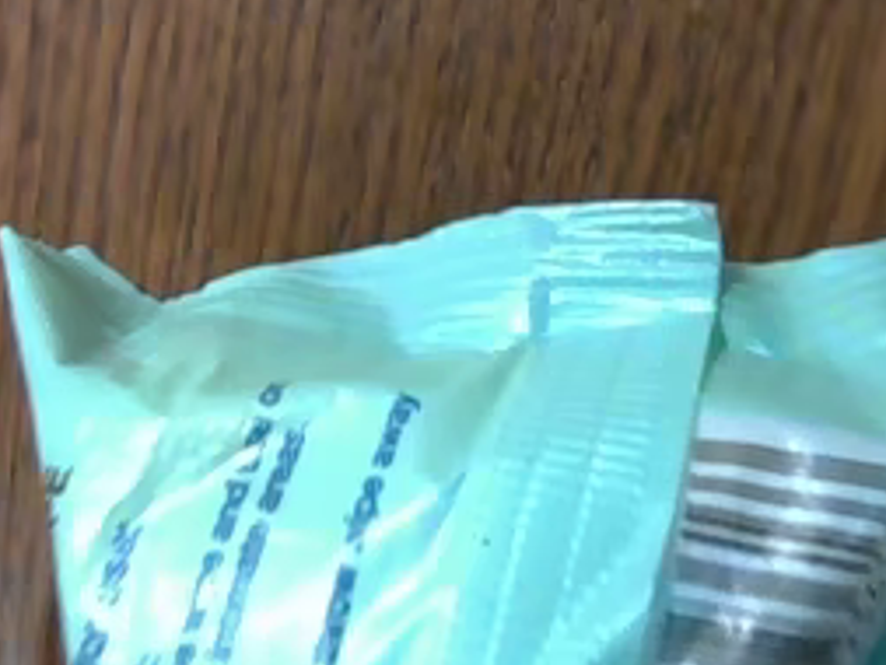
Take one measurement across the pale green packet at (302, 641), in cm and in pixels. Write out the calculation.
Real span ≈ 3.3 cm
Endpoints: (73, 653), (654, 625)
Span in pixels = √((654 − 73)² + (653 − 625)²) = 582 px
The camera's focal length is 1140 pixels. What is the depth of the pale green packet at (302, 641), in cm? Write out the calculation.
Depth = focal length × real span / span in pixels = 1140 × 3.3 / 582 = 6.5 cm
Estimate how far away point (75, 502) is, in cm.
6.7
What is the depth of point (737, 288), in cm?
7.6
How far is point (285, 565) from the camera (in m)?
0.063
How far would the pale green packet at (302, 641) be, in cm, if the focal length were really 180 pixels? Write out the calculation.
Depth = focal length × real span / span in pixels = 180 × 3.3 / 582 = 1.0 cm
